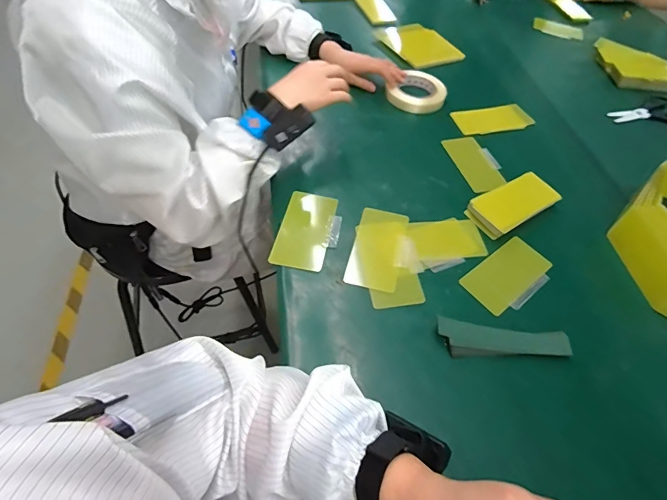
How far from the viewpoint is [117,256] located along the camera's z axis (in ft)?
2.498

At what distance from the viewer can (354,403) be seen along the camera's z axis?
0.336 meters

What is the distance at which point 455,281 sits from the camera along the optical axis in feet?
1.723

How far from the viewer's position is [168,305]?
2.697 feet

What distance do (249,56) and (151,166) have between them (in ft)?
1.546

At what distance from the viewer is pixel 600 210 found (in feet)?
2.045

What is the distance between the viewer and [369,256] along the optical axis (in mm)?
538

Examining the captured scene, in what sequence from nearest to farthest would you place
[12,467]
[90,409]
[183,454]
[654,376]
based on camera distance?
[12,467], [90,409], [183,454], [654,376]

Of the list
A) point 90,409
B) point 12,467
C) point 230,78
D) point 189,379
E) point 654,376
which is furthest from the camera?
point 230,78

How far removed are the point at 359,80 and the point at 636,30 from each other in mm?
1281

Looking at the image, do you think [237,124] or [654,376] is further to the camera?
[237,124]

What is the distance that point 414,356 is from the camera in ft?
1.496

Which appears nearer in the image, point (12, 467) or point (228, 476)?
point (12, 467)

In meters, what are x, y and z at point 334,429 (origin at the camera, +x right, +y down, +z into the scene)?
(0.003, 0.145, 0.319)

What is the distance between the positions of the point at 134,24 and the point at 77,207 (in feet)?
1.087

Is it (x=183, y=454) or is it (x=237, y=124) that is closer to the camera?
(x=183, y=454)

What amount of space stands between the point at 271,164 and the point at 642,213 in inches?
21.48

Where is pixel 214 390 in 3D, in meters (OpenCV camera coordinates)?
(-0.100, 0.121, 0.352)

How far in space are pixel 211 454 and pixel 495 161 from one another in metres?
0.626

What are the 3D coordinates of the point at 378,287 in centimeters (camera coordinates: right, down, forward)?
(6.1, 4.9, 51.1)

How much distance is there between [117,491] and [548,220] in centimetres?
61.8

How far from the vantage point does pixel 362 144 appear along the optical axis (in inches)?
27.35

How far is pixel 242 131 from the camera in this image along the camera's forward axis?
570 millimetres
